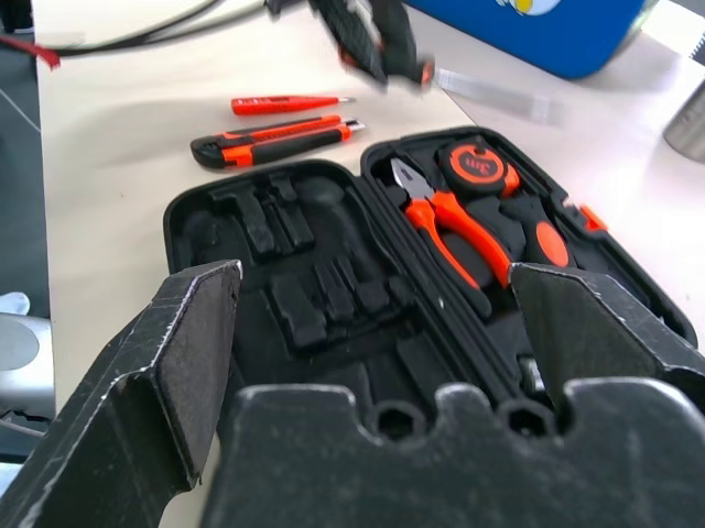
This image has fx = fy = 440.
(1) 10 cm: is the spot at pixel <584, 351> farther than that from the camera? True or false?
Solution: false
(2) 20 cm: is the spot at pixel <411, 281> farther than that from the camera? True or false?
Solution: true
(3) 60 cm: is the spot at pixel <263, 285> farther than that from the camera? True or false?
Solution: false
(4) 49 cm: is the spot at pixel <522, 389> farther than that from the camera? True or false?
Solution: false
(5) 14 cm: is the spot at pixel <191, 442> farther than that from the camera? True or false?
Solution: false
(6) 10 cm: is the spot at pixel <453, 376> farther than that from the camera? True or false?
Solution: true
